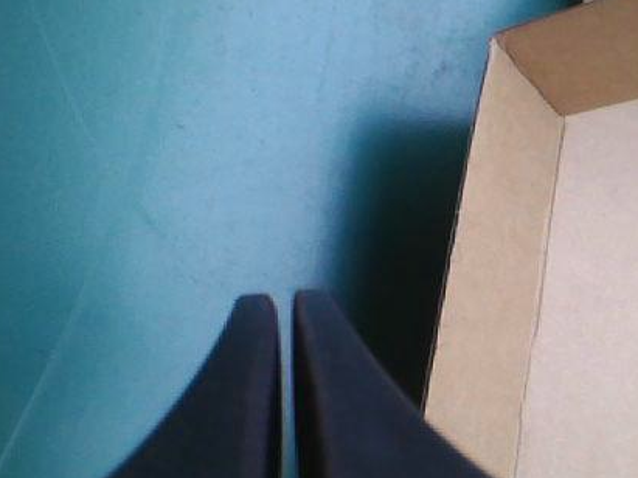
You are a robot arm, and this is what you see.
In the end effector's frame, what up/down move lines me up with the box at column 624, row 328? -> Down: 13.8 cm.
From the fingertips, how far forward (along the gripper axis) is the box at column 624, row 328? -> About 21.0 cm.
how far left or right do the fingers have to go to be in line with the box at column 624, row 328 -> Right: 16.5 cm.
